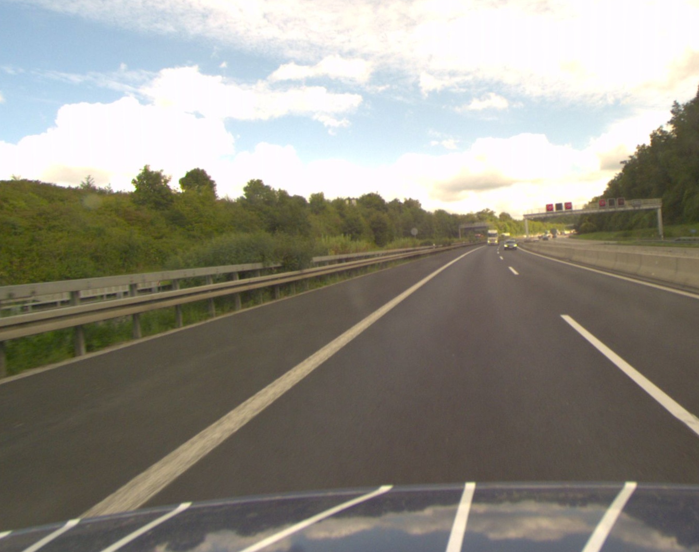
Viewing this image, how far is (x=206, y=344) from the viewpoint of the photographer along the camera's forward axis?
9436 mm

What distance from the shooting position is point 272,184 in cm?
8285

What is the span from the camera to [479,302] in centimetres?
1245

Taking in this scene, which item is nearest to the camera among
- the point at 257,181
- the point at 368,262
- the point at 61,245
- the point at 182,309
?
the point at 182,309

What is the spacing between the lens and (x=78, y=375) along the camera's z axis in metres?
7.79

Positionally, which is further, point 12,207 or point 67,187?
point 67,187

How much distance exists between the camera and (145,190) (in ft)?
209

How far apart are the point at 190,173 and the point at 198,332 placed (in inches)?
2538

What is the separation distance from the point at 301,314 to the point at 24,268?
3949cm

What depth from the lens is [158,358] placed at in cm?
853

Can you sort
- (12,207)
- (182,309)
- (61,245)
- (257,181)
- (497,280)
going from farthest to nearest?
(257,181) > (12,207) > (61,245) > (497,280) > (182,309)

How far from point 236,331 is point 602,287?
10863 mm

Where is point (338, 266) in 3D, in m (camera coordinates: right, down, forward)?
(-0.23, -0.47, 22.03)

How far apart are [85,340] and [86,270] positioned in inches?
1641

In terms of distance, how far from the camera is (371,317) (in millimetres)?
11106

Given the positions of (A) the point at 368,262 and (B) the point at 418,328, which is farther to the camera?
(A) the point at 368,262

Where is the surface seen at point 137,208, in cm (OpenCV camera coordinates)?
(-2228, -781, 6055)

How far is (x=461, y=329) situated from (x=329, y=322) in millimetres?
3098

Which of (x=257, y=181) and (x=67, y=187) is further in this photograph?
(x=257, y=181)

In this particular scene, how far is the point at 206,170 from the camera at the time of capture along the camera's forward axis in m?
71.3

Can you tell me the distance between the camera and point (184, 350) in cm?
903

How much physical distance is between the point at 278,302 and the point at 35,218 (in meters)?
42.2

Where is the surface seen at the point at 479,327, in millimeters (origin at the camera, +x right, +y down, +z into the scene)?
(2525, 987, 8788)
